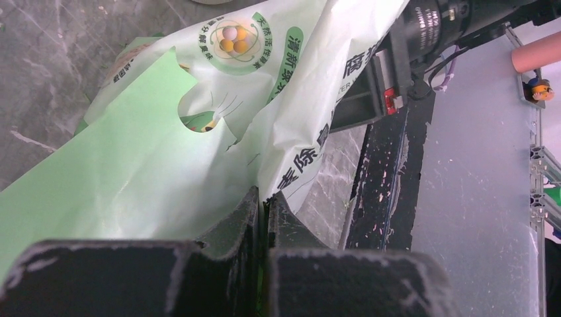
<question>In this picture, how far from the camera is the spot at pixel [141, 109] in mm? Leave out the unit.</question>
<answer>128</answer>
<question>how about the spot at pixel [57, 201], is it farther than 200 millimeters from the camera
True or false?</question>
<answer>False</answer>
<question>How far does the camera sit from the spot at pixel [98, 210] in mm? Leave out the unit.</question>
<answer>119</answer>
<question>Estimate the camera's range to the spot at pixel [411, 140]. I need it in mm. Leave out the unit.</question>
<answer>433</answer>
<question>Please estimate how far the spot at pixel [98, 210] lies from the spot at pixel [233, 182]. I need it in mm. Leave out the unit.</question>
<answer>59</answer>
<question>Tell me the distance from the viewpoint to the spot at pixel [164, 144]. I need it in mm. Leave out the unit.</question>
<answer>130</answer>
